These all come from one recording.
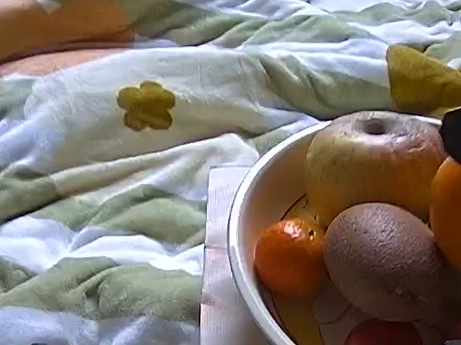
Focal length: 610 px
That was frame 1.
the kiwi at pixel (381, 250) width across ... 46 mm
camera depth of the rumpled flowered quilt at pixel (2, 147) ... 613 mm
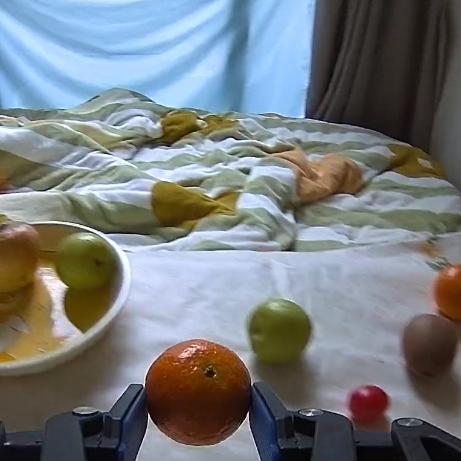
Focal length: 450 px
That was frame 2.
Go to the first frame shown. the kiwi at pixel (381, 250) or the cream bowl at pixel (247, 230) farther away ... the cream bowl
